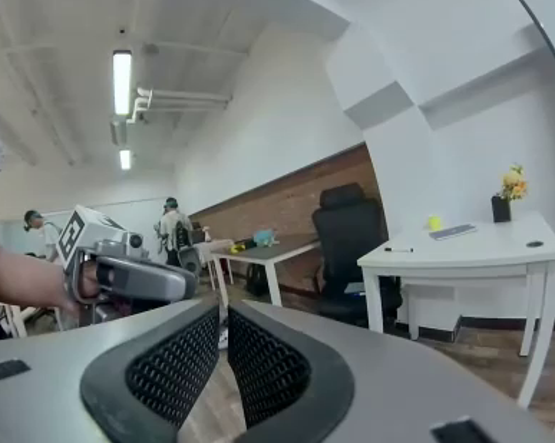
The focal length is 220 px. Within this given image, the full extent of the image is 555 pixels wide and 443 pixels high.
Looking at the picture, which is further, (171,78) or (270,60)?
(171,78)

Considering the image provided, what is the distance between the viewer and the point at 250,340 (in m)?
0.09

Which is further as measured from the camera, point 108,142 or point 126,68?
point 108,142

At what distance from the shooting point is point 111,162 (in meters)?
4.12

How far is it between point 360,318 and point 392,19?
184.0 cm

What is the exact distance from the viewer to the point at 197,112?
3.22 meters

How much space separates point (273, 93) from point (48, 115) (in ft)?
11.61

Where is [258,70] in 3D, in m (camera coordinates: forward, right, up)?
(2.146, -0.143, 1.734)

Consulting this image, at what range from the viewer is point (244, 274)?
343.3 cm

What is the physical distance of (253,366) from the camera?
0.09 meters

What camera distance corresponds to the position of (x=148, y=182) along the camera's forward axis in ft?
15.31

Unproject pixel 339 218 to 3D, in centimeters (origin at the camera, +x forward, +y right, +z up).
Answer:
(173.2, 48.6, 1.8)

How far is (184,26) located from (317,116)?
5.843 feet

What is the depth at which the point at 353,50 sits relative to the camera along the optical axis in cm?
117.3

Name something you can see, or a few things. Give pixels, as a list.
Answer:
- yellow ball [435,225]

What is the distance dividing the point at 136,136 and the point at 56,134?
1.58m

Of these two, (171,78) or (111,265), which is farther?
(171,78)

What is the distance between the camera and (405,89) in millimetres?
1103
